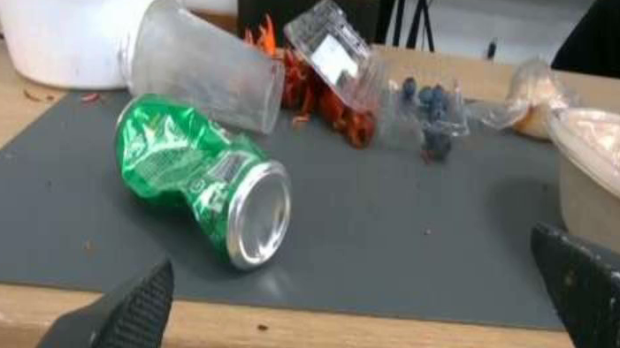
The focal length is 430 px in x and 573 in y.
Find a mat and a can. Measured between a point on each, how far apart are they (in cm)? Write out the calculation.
Mat: at (385, 240), depth ≈ 32.5 cm
Can: at (203, 179), depth ≈ 27.2 cm
Difference in the image plane ≈ 12.7 cm
Depth difference = 32.5 - 27.2 = 5.3 cm
Straight-line distance = sqrt(difference in the image plane^2 + depth difference^2) = sqrt(12.7^2 + 5.3^2) = 13.8 cm
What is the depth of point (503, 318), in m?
0.28
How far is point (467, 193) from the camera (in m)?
0.40
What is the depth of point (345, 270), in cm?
29.2
